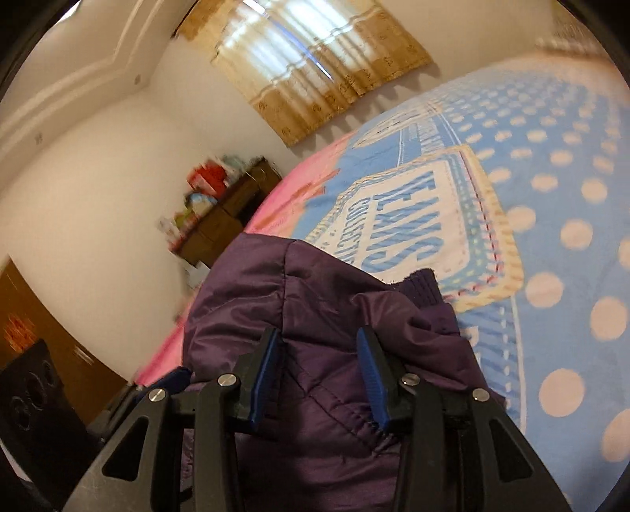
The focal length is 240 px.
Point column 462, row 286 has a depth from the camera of 0.16 metres.
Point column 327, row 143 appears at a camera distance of 1.87 metres.
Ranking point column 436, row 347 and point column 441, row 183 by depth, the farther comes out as point column 441, row 183.
